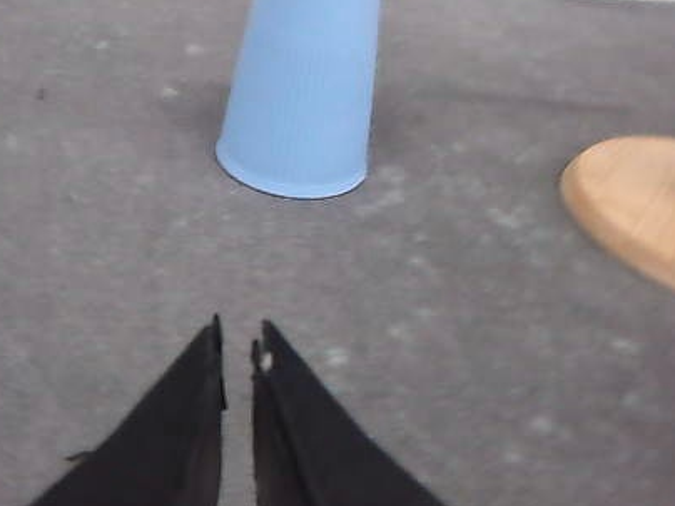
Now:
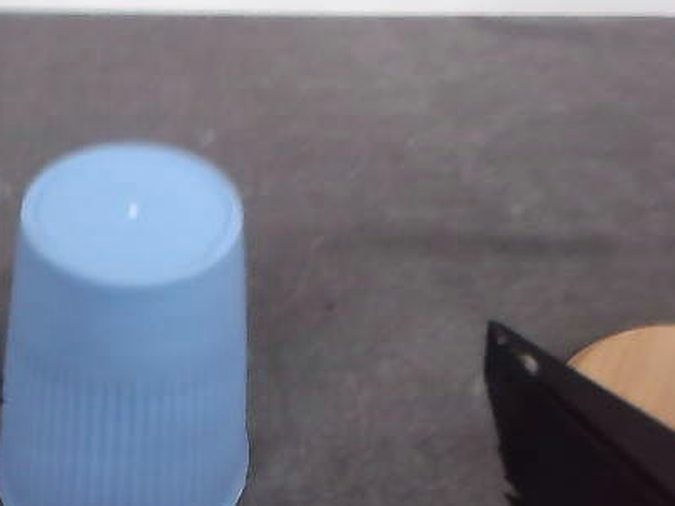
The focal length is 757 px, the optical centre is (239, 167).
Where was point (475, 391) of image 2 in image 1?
[518, 161]
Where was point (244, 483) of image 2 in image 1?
[364, 176]
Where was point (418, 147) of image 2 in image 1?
[489, 54]
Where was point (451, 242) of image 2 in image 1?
[509, 99]
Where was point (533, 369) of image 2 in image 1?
on the gripper
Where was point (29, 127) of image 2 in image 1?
[210, 23]
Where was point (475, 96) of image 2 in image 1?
[536, 32]
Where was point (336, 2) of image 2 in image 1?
out of view
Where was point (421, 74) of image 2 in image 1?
[495, 18]
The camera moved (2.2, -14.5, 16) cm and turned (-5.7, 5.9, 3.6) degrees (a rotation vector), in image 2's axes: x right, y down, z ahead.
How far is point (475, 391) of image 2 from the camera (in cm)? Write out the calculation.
Same point in image 1: (518, 161)
Lens distortion: small
Corrected for the turn = (518, 161) rotated by (5.7, -5.9, -3.6) degrees = (431, 72)
Shift in y = 72 - 391 = -319 px
Pixels from centre = 72 - 167 = -95 px
Depth = (focal length · move down - pixels from centre · move ahead) / shift = (757 · (-14.5) - (-95) · 16) / (-319) = (-10976.5 - (-1520)) / (-319) = -9456.5 / (-319) = 29.6 cm
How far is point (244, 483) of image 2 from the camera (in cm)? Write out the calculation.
Same point in image 1: (364, 176)
Lens distortion: small
Corrected for the turn = (364, 176) rotated by (5.7, -5.9, -3.6) degrees = (283, 95)
Shift in y = 95 - 483 = -388 px
Pixels from centre = 95 - 167 = -72 px
Depth = (focal length · move down - pixels from centre · move ahead) / shift = (757 · (-14.5) - (-72) · 16) / (-388) = (-10976.5 - (-1152)) / (-388) = -9824.5 / (-388) = 25.3 cm
